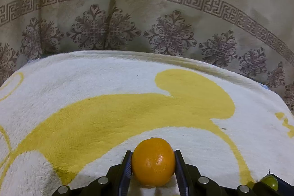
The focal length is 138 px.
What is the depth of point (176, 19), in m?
0.274
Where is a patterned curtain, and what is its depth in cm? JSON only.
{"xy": [155, 15], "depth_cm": 25.8}
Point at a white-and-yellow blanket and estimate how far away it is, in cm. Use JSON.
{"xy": [87, 110], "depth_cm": 15.1}
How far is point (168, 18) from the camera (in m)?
0.270
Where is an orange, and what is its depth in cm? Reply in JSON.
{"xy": [153, 162], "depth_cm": 10.0}
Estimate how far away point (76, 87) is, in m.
0.174
